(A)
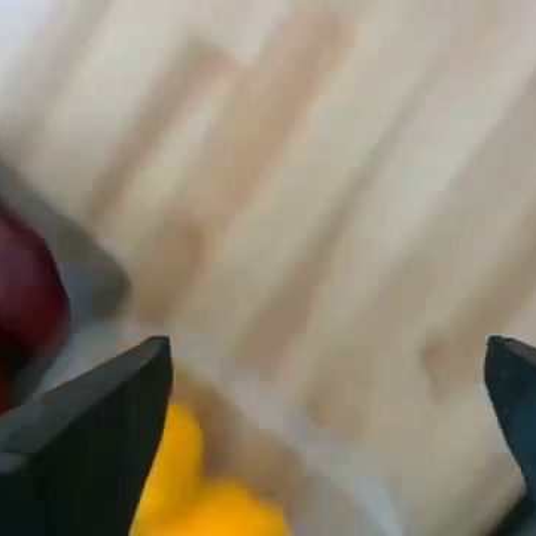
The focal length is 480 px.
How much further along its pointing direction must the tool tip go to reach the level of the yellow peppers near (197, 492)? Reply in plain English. Estimated 0.106m.
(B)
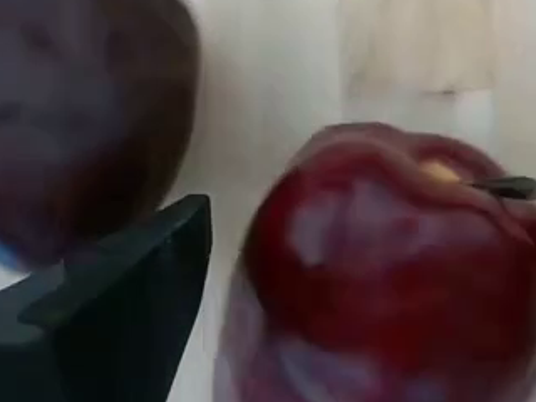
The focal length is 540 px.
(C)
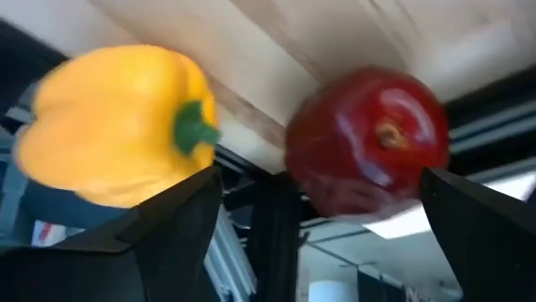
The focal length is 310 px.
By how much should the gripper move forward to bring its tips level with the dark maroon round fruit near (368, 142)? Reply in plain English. Still 0.027m.
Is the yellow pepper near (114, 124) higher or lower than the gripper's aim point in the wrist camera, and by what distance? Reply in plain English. You need 0.015m up.
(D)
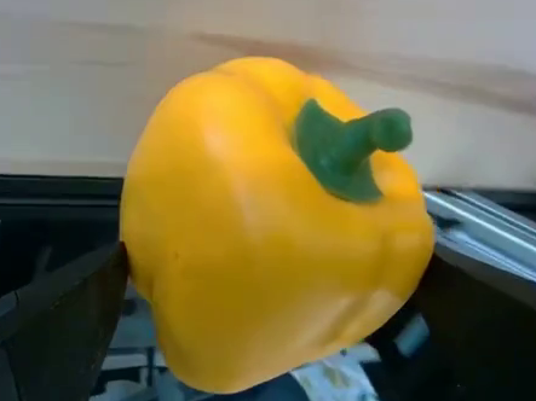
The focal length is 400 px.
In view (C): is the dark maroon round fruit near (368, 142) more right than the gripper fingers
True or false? true
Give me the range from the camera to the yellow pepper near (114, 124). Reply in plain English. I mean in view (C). It's 0.127m away.
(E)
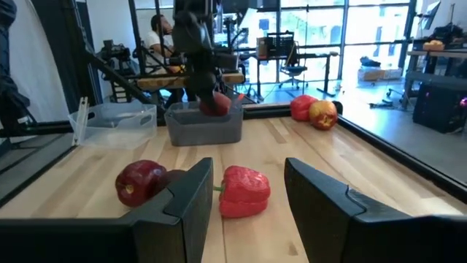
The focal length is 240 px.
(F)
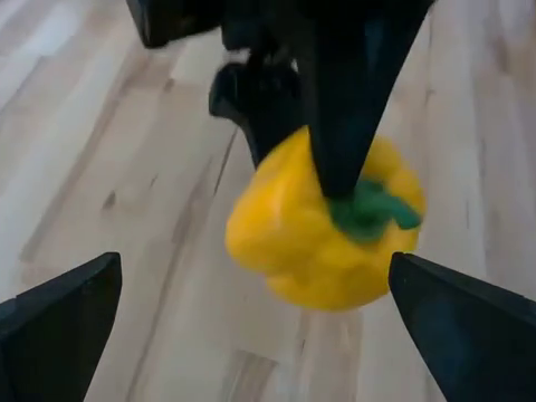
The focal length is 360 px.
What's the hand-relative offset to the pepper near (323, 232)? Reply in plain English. 0.025m right, 0.002m up and 0.022m forward from the fingertips.
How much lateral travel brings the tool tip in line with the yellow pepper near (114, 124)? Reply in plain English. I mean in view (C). 0.088m left.
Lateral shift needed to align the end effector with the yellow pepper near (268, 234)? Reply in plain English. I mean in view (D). Roughly 0.006m left for the yellow pepper near (268, 234).
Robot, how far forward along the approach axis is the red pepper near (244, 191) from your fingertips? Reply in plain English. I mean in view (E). About 0.185m.
